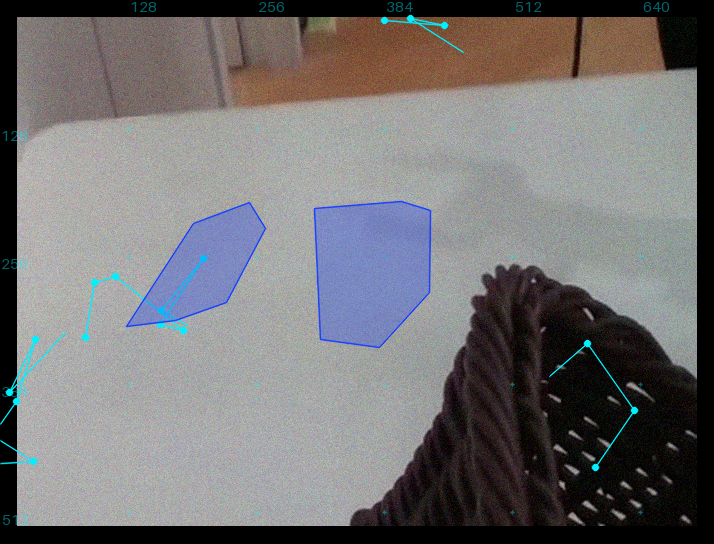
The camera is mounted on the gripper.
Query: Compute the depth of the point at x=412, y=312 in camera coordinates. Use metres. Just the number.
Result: 0.601
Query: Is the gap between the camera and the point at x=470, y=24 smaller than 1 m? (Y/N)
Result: N
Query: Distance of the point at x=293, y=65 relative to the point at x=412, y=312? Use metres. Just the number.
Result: 1.842
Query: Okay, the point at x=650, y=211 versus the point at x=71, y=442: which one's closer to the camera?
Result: point at x=71, y=442
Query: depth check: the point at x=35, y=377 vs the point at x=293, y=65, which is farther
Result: point at x=293, y=65
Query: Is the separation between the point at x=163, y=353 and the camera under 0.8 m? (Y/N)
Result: Y
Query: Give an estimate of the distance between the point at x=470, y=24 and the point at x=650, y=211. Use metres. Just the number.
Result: 1.852
